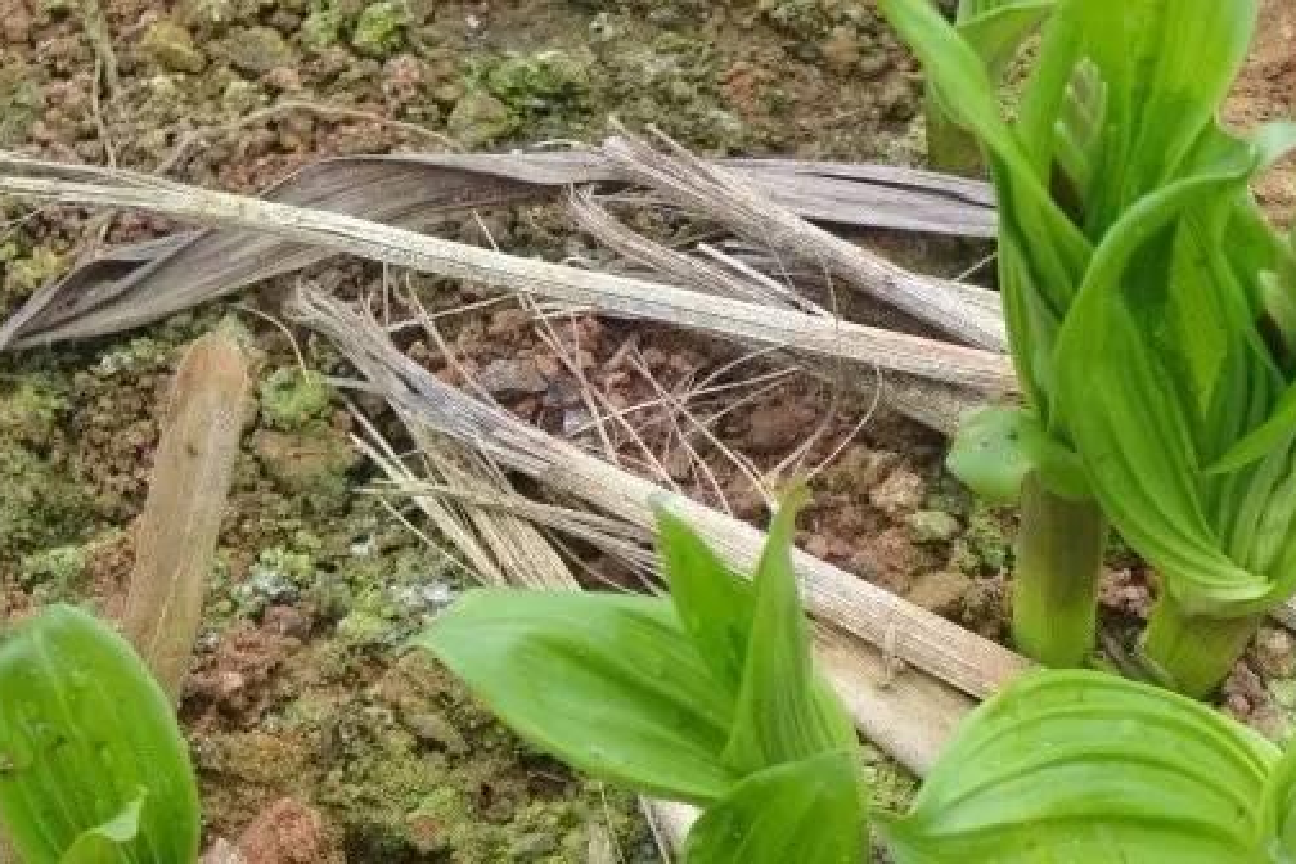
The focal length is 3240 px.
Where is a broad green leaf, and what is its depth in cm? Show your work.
Location: (1143, 397)
Opposite edges: (1127, 212), (1184, 603)
Apparent span = sqrt((1184 - 1127)^2 + (603 - 212)^2) = 395 px
Real span: about 9.0 cm
Distance from the camera = focal length * real span / apparent span = 3240 * 9.0 / 395 = 73.8 cm
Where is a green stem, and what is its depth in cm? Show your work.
Location: (1055, 577)
Opposite edges: (1037, 477), (1055, 667)
Apparent span = sqrt((1055 - 1037)^2 + (667 - 477)^2) = 191 px
Real span: about 4.7 cm
Distance from the camera = focal length * real span / apparent span = 3240 * 4.7 / 191 = 79.7 cm
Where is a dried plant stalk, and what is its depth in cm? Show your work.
Location: (186, 505)
Opposite edges: (158, 682), (219, 335)
Apparent span = sqrt((219 - 158)^2 + (682 - 335)^2) = 352 px
Real span: about 7.9 cm
Distance from the camera = focal length * real span / apparent span = 3240 * 7.9 / 352 = 72.7 cm
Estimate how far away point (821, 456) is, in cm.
88.6
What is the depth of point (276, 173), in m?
0.94
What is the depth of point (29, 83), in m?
0.96
